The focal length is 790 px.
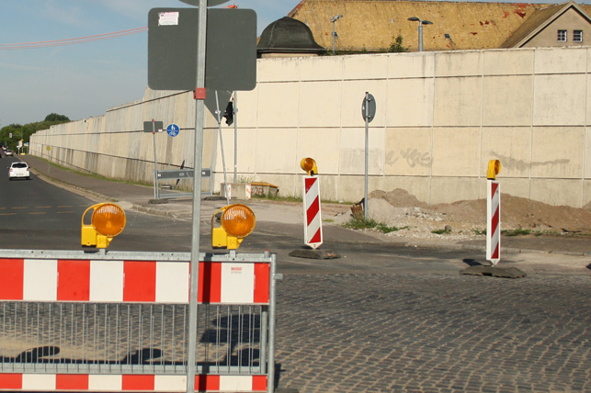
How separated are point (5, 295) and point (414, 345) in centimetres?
375

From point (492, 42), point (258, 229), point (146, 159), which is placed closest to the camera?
point (258, 229)

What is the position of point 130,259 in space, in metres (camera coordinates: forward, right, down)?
(4.82, -1.00, 0.38)

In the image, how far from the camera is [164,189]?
34990 mm

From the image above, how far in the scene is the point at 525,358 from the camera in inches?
267

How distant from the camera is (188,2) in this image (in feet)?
16.0

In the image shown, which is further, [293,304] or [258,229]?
[258,229]

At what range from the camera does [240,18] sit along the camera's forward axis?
4853 mm

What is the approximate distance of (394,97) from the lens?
2532 cm

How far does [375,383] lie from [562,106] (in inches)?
744

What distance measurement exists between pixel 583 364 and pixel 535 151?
57.5ft

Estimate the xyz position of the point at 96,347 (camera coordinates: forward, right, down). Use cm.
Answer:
(624, -156, 118)

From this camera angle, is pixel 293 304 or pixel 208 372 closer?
pixel 208 372

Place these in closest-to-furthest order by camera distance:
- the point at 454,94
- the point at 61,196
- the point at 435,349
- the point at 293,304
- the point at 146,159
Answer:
1. the point at 435,349
2. the point at 293,304
3. the point at 454,94
4. the point at 61,196
5. the point at 146,159

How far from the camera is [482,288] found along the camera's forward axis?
10660mm

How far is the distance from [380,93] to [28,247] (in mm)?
14480

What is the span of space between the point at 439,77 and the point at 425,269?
13076 millimetres

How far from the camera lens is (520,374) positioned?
628cm

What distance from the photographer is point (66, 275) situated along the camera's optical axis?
4798 mm

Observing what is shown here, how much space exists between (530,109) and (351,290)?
15.0 meters

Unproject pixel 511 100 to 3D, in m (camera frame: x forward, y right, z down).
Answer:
(23.47, 6.47, -2.88)

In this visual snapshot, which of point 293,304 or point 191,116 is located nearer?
point 293,304

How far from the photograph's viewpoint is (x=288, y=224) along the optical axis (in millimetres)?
20192
